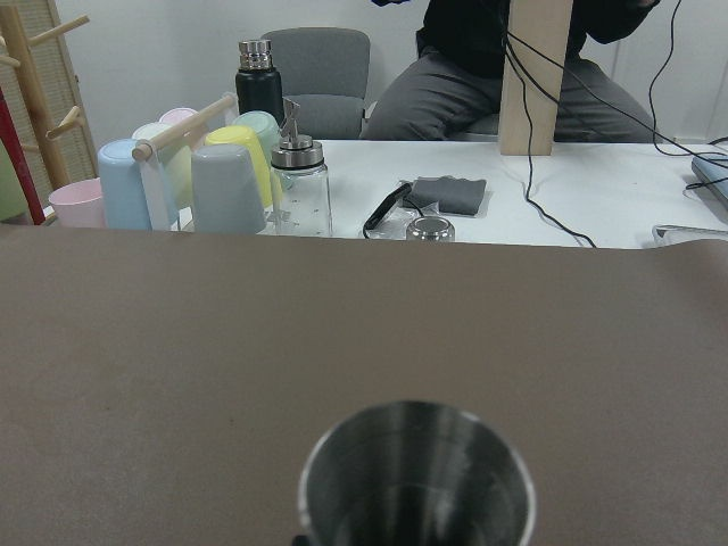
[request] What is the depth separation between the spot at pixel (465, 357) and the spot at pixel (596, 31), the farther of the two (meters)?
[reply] 0.894
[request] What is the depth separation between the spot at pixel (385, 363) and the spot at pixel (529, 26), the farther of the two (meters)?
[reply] 0.577
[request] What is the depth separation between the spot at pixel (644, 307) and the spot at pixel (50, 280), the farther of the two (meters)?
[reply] 0.058
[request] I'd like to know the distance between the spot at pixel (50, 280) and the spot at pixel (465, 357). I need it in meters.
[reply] 0.334
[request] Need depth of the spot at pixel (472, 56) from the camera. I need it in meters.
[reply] 1.219
